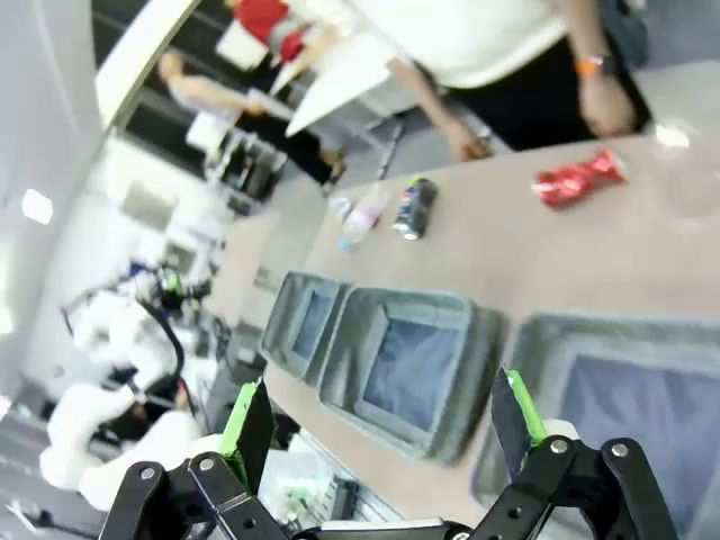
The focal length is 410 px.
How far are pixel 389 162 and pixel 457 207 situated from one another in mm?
2348

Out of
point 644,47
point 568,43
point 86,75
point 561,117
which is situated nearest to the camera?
point 568,43

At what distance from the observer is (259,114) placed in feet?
10.08

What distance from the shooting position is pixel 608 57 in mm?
466

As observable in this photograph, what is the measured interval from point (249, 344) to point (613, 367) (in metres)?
1.74

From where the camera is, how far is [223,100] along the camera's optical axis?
9.538 ft

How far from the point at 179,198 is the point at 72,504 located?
4.44 meters

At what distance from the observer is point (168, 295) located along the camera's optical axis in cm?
92.5

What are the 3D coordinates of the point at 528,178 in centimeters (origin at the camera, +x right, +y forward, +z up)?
(26.7, 59.7, 15.8)

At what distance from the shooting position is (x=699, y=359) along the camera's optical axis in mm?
296

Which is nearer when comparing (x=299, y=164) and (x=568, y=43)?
(x=568, y=43)

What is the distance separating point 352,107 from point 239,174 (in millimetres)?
2165

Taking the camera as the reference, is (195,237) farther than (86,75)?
Yes

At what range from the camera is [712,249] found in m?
0.32

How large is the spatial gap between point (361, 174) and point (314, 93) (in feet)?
2.87

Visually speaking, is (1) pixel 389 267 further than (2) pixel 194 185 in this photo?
No

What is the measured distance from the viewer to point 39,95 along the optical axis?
221.8 centimetres

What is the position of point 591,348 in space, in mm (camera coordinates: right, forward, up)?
(261, 406, -78)

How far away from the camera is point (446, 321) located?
0.62 meters

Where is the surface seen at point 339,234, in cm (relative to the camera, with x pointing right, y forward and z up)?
(-4.9, 105.4, 11.3)

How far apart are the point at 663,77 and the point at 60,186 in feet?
17.89

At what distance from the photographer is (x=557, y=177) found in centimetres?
48.8

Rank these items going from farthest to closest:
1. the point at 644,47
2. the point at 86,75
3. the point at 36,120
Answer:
the point at 86,75 > the point at 36,120 > the point at 644,47
